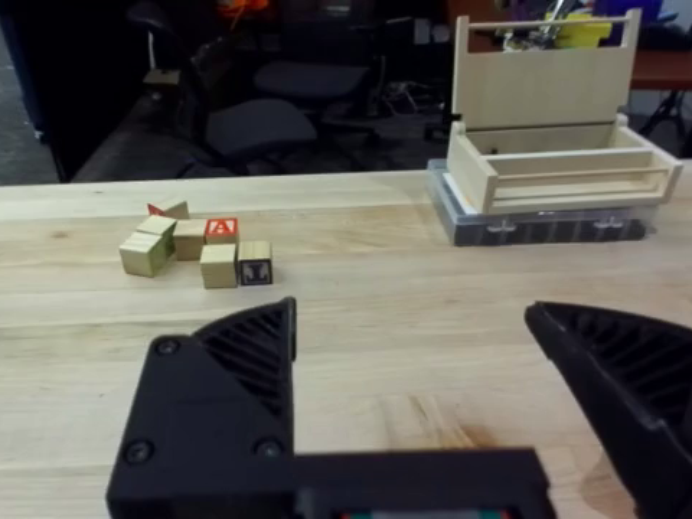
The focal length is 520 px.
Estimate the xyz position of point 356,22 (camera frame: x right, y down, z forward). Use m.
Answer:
(0.036, -0.862, 1.932)

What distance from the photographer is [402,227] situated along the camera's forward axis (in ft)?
1.727

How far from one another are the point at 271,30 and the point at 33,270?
5.647 ft

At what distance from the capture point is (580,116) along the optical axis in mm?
578

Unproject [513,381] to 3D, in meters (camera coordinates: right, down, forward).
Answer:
(0.116, 0.085, 0.378)

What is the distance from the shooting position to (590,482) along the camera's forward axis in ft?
1.051

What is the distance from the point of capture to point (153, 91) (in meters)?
2.631

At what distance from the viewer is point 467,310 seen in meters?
0.433

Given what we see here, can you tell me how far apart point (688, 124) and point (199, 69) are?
2242 millimetres

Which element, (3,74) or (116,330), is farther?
(3,74)

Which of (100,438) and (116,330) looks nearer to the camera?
(100,438)

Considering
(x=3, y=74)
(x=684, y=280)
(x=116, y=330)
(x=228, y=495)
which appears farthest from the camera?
(x=3, y=74)

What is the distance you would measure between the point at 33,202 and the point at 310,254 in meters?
0.323

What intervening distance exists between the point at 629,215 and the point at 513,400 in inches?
10.39

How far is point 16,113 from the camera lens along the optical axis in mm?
2545

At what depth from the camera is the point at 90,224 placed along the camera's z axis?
521 millimetres

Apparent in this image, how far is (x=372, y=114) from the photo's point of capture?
2648mm

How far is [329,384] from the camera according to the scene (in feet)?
1.211

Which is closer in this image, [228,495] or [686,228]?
[228,495]

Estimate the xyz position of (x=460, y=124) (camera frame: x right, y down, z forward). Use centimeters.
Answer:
(12.0, -14.2, 56.8)

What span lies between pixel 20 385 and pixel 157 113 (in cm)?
246.6

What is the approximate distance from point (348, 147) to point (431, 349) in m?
2.077

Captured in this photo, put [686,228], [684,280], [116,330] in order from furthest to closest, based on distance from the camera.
[686,228] → [684,280] → [116,330]
